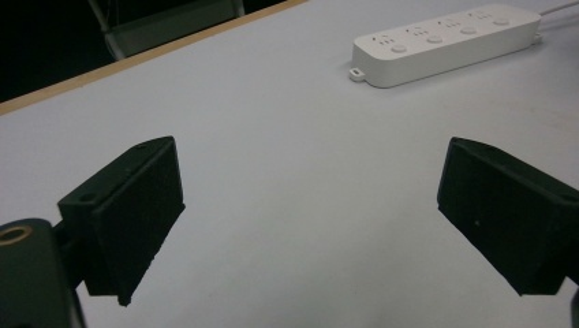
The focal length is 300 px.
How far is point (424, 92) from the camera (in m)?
0.297
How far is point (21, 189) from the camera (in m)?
0.263
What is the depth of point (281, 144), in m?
0.265
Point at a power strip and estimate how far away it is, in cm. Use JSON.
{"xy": [408, 52], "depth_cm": 29.4}
